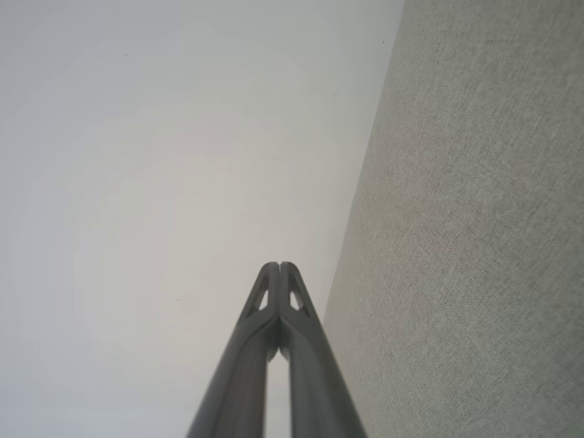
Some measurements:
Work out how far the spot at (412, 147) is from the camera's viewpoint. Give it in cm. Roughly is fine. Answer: 25 centimeters
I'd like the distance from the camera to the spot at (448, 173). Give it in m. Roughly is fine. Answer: 0.20 meters
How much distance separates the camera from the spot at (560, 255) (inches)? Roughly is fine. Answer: 5 inches
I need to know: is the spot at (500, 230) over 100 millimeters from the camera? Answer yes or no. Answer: Yes
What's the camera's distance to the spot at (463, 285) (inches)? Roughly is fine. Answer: 7 inches
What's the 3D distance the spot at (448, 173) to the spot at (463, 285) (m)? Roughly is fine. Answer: 0.07 meters
